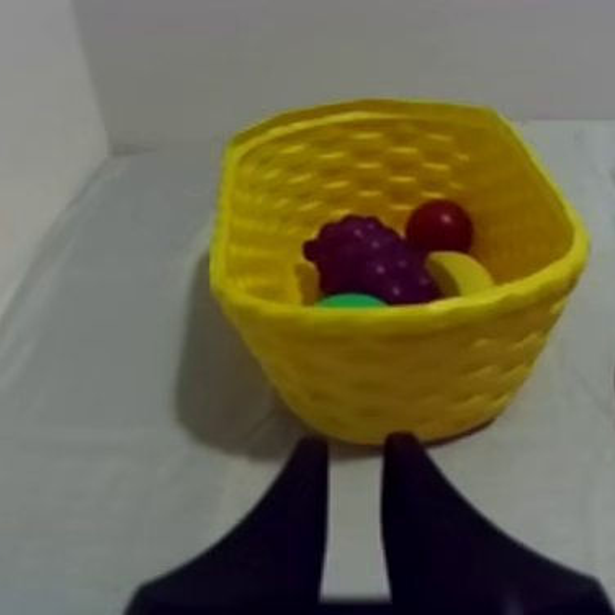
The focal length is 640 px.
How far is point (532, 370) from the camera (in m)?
0.385
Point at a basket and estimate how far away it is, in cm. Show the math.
Position in the image: (396, 368)
Endpoints: (210, 272), (581, 272)
Span in the image = 581 - 210 = 371 px
Physical span ≈ 18.2 cm
Distance = focal length * physical span / span in the image = 640 * 18.2 / 371 = 31.4 cm
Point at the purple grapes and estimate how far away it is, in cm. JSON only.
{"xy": [365, 259], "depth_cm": 38.1}
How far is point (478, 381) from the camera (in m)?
0.321
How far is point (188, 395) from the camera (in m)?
0.406
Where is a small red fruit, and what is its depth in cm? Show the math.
Position in the image: (440, 223)
Endpoints: (406, 224), (473, 227)
Span in the image = sqrt((473 - 406)^2 + (227 - 224)^2) = 67 px
Physical span ≈ 5.0 cm
Distance = focal length * physical span / span in the image = 640 * 5.0 / 67 = 47.8 cm
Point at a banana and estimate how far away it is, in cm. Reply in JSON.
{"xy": [462, 273], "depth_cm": 41.0}
